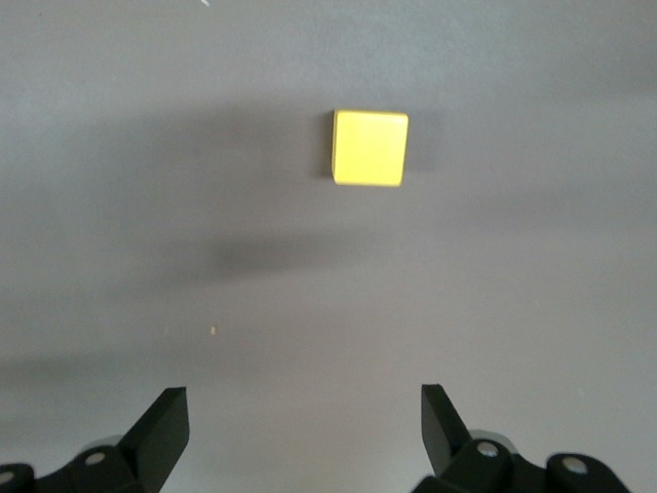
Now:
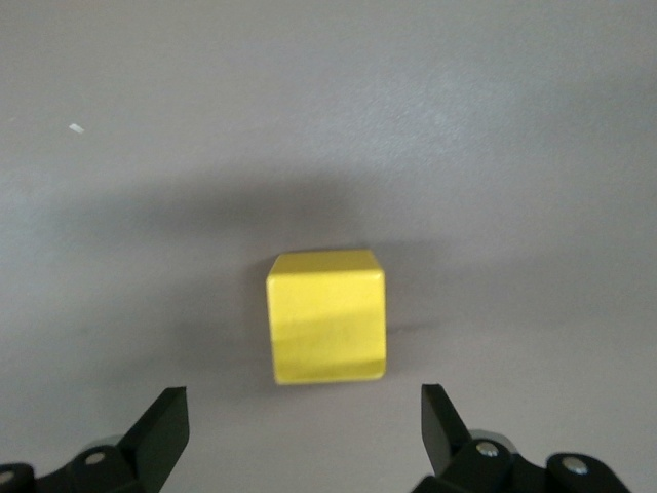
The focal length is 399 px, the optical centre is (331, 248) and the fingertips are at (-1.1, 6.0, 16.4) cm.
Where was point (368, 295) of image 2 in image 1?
[396, 132]
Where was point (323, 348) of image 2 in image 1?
[365, 164]
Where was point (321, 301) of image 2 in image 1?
[367, 132]
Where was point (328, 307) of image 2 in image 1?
[371, 137]
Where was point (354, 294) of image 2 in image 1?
[389, 130]
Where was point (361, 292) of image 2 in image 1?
[393, 130]
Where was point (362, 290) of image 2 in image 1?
[394, 128]
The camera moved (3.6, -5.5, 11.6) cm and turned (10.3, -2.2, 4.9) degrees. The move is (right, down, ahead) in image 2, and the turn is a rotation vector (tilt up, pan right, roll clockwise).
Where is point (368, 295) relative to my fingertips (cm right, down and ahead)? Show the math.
Same point in image 1: (396, 132)
Lens distortion: small
Corrected for the turn = (396, 132) rotated by (-10.3, 2.2, -4.9) degrees = (402, 201)
Disparity in y = 201 - 295 = -94 px
Pixels from centre = 201 - 248 = -47 px
Depth = (focal length * move down - pixels from centre * move ahead) / disparity = (399 * (-5.5) - (-47) * 11.6) / (-94) = (-2194.5 - (-545.2)) / (-94) = -1649.3 / (-94) = 17.5 cm
Right of the camera = (x - centre x) * depth / focal length = (368 - 331) * 17.5 / 399 = 1.6 cm
Down from the camera = (y - centre y) * depth / focal length = (295 - 248) * 17.5 / 399 = 2.1 cm
Offset = (right, down, depth) - fingertips = (1.6, 2.1, 17.5) - (-1.1, 6.0, 16.4) = (2.7, -3.9, 1.1) cm
Between the fingers? no
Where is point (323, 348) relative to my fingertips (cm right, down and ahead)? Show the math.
Same point in image 1: (365, 164)
Lens distortion: small
Corrected for the turn = (365, 164) rotated by (-10.3, 2.2, -4.9) degrees = (375, 234)
Disparity in y = 234 - 348 = -114 px
Pixels from centre = 234 - 248 = -14 px
Depth = (focal length * move down - pixels from centre * move ahead) / disparity = (399 * (-5.5) - (-14) * 11.6) / (-114) = (-2194.5 - (-162.4)) / (-114) = -2032.1 / (-114) = 17.8 cm
Right of the camera = (x - centre x) * depth / focal length = (323 - 331) * 17.8 / 399 = -0.4 cm
Down from the camera = (y - centre y) * depth / focal length = (348 - 248) * 17.8 / 399 = 4.5 cm
Offset = (right, down, depth) - fingertips = (-0.4, 4.5, 17.8) - (-1.1, 6.0, 16.4) = (0.7, -1.5, 1.4) cm
Between the fingers? no
